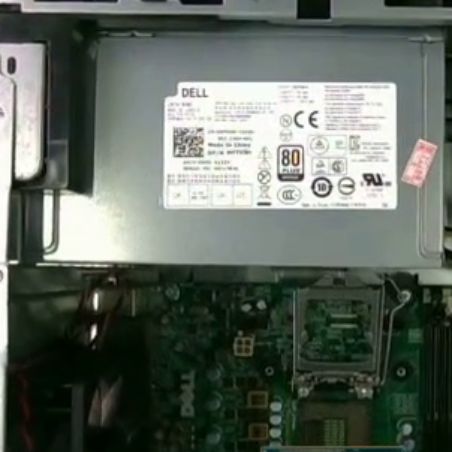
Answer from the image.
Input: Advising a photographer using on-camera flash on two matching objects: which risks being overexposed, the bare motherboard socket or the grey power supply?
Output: the grey power supply
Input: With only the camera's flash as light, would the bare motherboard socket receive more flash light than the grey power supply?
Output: no
